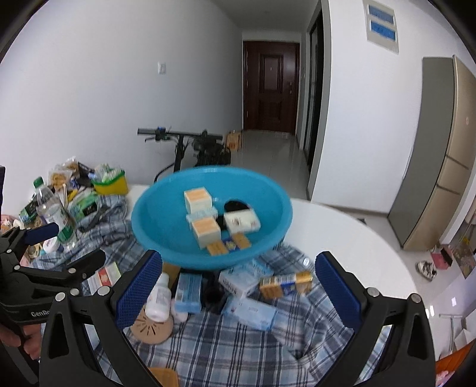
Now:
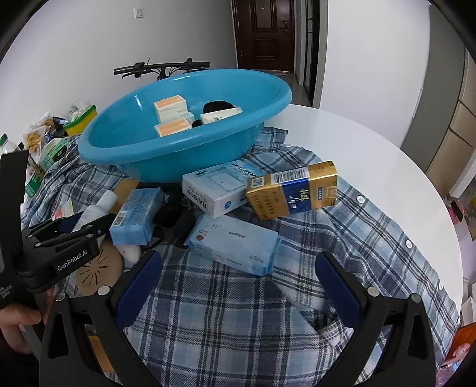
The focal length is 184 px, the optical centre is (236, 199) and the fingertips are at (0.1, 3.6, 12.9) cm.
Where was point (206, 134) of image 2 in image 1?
[237, 259]
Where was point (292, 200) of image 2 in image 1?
[285, 289]
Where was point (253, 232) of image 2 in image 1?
[261, 308]
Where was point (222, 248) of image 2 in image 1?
[245, 316]
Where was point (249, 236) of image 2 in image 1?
[260, 310]
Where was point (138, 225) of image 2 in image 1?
[196, 302]
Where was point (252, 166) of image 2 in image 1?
[261, 263]
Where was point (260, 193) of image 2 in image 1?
[267, 287]
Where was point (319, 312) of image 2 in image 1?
[298, 350]
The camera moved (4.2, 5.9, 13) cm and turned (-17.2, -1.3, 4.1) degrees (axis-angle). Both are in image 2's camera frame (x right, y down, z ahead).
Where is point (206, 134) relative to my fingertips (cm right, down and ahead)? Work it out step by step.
In image 1: (237, 259)
Lens distortion: too large to triangulate
Estimated depth ≈ 14.3 cm
Right of the camera ≈ -2.5 cm
Down from the camera ≈ -5.3 cm
From the fingertips = (right, down, depth) − fingertips = (-2.5, -5.3, 14.3) − (0.1, 3.6, 12.9) = (-2.6, -8.9, 1.4) cm
Would the fingertips close on that exact spot? no
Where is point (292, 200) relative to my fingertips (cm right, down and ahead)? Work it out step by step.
In image 1: (285, 289)
Lens distortion: too large to triangulate
Estimated depth ≈ 17.3 cm
Right of the camera = (x − centre x) × depth / focal length = (292 − 236) × 17.3 / 184 = 5.3 cm
Down from the camera = (y − centre y) × depth / focal length = (200 − 199) × 17.3 / 184 = 0.1 cm
From the fingertips = (right, down, depth) − fingertips = (5.3, 0.1, 17.3) − (0.1, 3.6, 12.9) = (5.2, -3.5, 4.4) cm
Would the fingertips close on that exact spot? no
